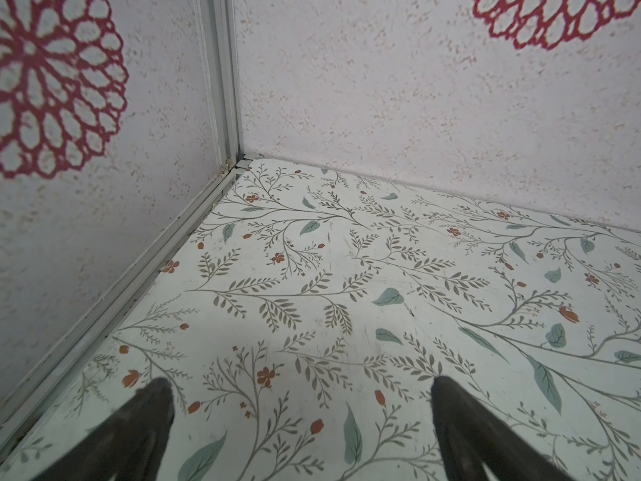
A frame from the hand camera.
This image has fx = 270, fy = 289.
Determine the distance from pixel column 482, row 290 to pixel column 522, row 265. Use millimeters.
74
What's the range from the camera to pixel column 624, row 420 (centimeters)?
21.3
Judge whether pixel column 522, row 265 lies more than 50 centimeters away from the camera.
no
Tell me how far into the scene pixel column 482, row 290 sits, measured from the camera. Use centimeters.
28.6
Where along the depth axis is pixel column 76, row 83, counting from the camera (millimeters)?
215
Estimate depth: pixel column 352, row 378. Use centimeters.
20.9
